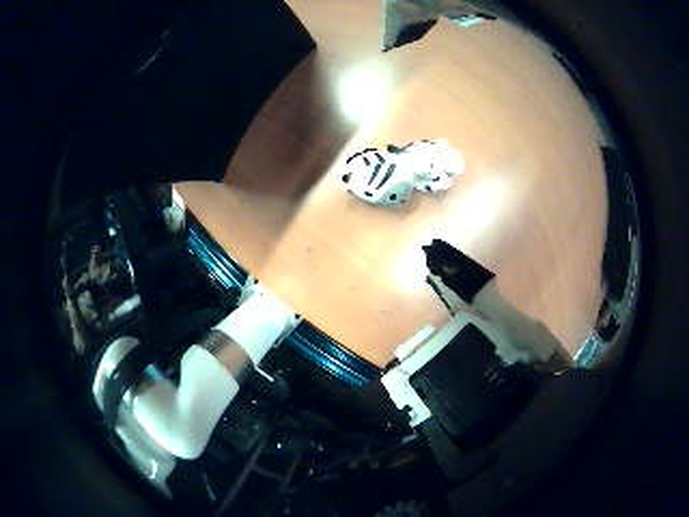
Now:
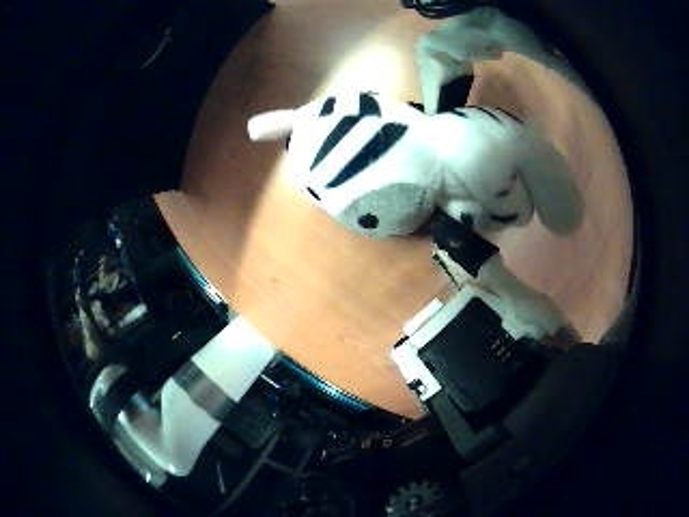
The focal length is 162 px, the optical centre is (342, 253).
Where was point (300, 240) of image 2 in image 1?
[333, 219]
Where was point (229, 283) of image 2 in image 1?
[265, 258]
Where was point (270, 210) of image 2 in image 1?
[314, 200]
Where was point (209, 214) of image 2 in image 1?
[255, 202]
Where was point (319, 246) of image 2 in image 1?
[345, 222]
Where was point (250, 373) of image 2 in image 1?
[269, 341]
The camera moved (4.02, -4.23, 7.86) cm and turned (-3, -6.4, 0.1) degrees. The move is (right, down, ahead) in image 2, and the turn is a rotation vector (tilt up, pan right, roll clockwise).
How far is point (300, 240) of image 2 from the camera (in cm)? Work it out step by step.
Match in image 1: (333, 219)
Lens distortion: small
Corrected for the turn = (333, 219) rotated by (3, 6.4, -0.1) degrees = (351, 210)
Shift in x = 351 - 300 = 51 px
Pixels from centre = 351 - 342 = 9 px
Depth = (focal length × move right - pixels from centre × move ahead) / shift = (162 × 4.02 - 9 × 7.86) / 51 = (651.24 - 70.74) / 51 = 580.5 / 51 = 11.4 cm
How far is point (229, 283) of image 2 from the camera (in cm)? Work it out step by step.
Match in image 1: (265, 258)
Lens distortion: too large to triangulate
Depth by eye ≈ 17.0 cm
